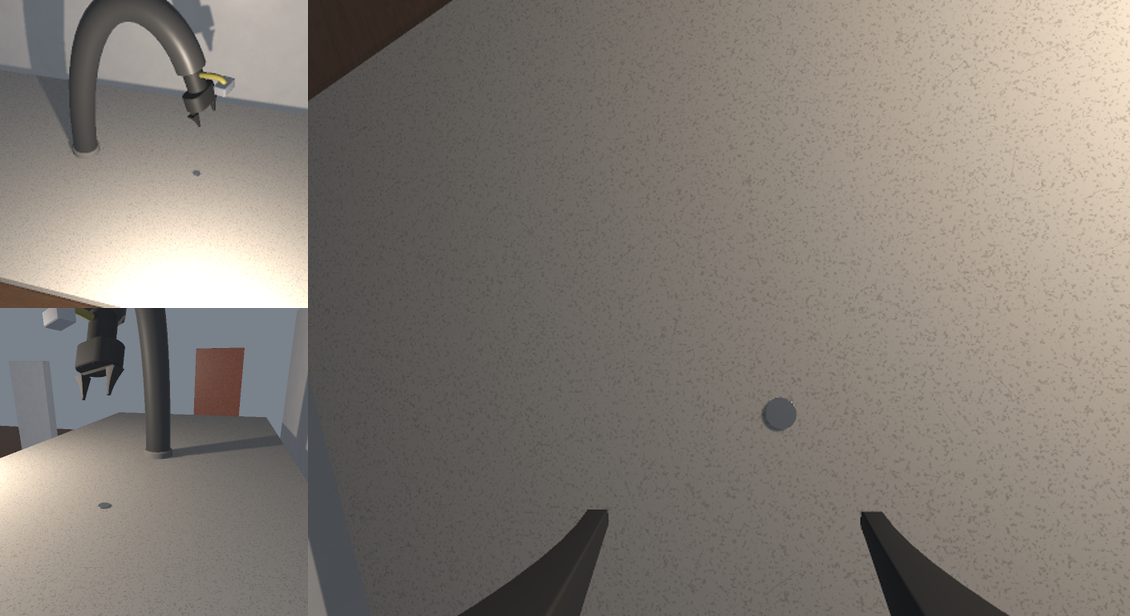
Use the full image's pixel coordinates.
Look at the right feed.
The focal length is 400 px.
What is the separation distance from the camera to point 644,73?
370mm

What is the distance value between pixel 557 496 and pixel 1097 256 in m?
0.453

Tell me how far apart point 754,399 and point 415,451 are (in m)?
0.325

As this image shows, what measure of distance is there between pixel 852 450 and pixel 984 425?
92 mm

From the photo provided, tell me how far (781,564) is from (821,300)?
0.665ft

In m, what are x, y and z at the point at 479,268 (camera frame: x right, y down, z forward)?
(-0.229, -0.037, 0.385)

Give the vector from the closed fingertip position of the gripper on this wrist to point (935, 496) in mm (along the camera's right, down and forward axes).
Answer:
(150, 78, 180)

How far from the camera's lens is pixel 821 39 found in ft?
1.113

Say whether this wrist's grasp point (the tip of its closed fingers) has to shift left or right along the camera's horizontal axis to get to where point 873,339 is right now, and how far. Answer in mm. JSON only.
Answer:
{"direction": "right", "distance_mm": 113}

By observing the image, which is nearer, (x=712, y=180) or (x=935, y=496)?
(x=935, y=496)

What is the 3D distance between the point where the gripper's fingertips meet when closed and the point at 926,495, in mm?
244

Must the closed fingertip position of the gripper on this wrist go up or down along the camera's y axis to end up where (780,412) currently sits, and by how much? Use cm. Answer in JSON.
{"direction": "down", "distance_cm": 2.6}

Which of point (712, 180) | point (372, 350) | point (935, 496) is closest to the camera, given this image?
point (935, 496)

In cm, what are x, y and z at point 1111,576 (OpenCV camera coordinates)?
(25.5, 17.5, 26.2)

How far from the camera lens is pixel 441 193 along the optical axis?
1.322 ft

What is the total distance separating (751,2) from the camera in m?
0.356

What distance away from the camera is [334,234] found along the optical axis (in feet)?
1.398

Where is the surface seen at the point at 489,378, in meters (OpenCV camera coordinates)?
(-0.211, 0.064, 0.370)

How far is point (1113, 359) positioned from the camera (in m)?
0.274

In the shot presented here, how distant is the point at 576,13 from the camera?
0.392 meters

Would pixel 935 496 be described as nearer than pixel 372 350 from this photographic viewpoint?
Yes

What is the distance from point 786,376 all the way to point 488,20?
0.463 metres

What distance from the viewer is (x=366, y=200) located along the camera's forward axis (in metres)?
0.422

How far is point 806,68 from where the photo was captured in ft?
1.113

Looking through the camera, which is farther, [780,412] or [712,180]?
[712,180]

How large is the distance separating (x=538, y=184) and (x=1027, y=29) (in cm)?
42.3

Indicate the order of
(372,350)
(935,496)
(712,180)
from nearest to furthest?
(935,496) < (712,180) < (372,350)
